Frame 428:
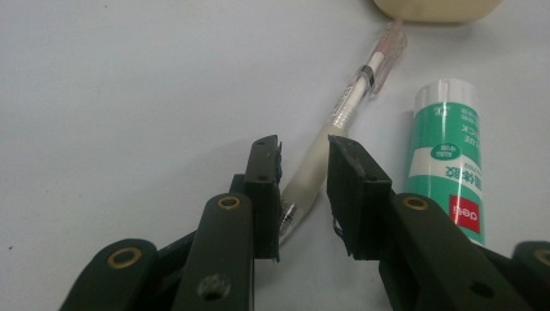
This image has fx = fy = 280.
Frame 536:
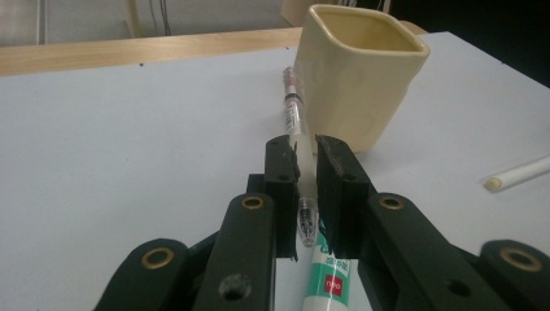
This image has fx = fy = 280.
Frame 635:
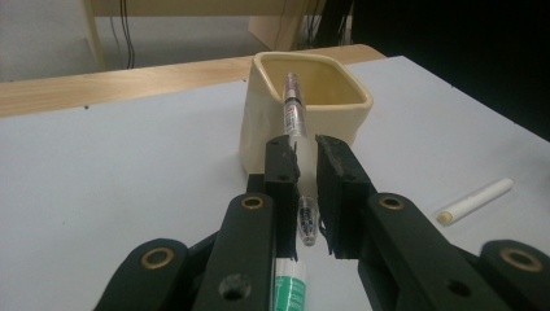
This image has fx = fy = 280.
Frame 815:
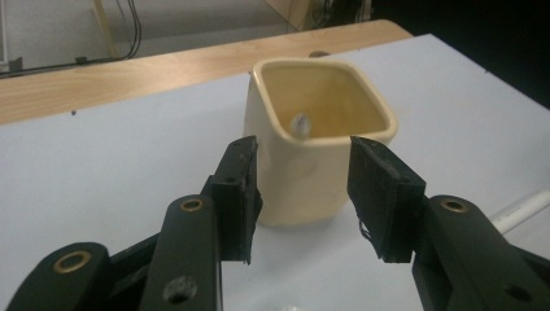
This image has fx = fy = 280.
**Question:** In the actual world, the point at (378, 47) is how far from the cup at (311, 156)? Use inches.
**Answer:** 15.5

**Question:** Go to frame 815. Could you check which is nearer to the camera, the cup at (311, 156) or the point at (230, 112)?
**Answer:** cup at (311, 156)

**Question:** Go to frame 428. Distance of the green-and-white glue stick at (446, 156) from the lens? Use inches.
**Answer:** 4.0

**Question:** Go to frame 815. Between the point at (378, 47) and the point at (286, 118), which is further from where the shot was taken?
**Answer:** point at (378, 47)

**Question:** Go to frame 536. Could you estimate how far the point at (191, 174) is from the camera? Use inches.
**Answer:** 9.1

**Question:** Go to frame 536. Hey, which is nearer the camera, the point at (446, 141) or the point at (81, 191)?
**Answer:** point at (81, 191)

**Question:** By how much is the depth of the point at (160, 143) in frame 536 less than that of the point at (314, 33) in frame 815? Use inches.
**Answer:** 10.2

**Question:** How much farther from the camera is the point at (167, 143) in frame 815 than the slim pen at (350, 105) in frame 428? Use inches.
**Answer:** 5.6

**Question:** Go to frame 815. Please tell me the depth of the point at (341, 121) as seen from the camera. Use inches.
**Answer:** 8.9

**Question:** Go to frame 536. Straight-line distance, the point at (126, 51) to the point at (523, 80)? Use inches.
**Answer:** 25.0

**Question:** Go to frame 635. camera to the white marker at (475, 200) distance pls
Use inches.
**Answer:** 12.2

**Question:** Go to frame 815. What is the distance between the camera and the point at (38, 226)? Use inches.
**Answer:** 8.0

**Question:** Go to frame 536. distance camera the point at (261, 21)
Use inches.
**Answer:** 81.3

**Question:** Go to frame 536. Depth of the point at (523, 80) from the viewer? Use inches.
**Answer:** 18.9

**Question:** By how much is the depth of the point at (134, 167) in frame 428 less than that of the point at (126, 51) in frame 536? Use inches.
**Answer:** 10.5

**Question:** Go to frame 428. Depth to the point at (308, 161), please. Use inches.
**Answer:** 3.9

